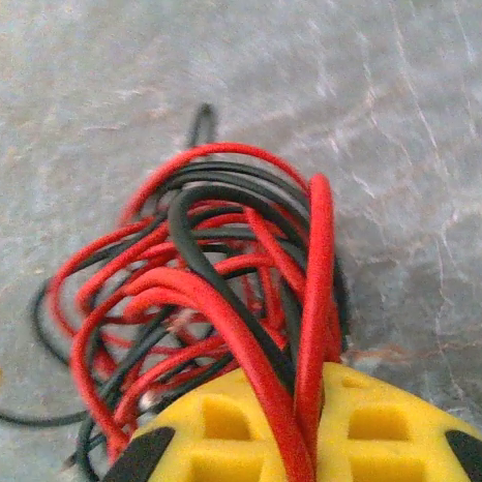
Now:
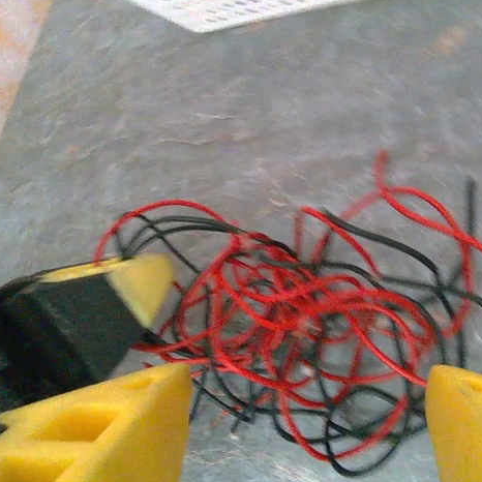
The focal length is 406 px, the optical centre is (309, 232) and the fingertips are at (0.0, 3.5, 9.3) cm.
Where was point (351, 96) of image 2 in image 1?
[277, 36]
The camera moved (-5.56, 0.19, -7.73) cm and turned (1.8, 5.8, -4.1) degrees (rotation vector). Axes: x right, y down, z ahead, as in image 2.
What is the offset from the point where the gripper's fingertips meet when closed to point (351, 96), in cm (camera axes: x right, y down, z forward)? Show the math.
In image 1: (277, 36)
Lens distortion: small
Without the rotation = (277, 36) rotated by (-1.8, -5.8, 4.1) degrees = (250, 46)
Parallax in x = 250 − 351 = -101 px
Pixels from centre = 250 − 309 = -59 px
Depth = (focal length × move right − pixels from centre × move ahead) ÷ parallax = (406 × (-5.56) − (-59) × (-7.73)) ÷ (-101) = (-2257.36 − 456.07) ÷ (-101) = -2713.43 ÷ (-101) = 26.9 cm
Right of the camera = (x − centre x) × depth ÷ focal length = (351 − 309) × 26.9 ÷ 406 = 2.8 cm
Down from the camera = (y − centre y) × depth ÷ focal length = (96 − 232) × 26.9 ÷ 406 = -9.0 cm
From the fingertips = (right, down, depth) − fingertips = (2.8, -9.0, 26.9) − (0.0, 3.5, 9.3) = (2.8, -12.5, 17.6) cm
Would the fingertips close on that exact spot? no
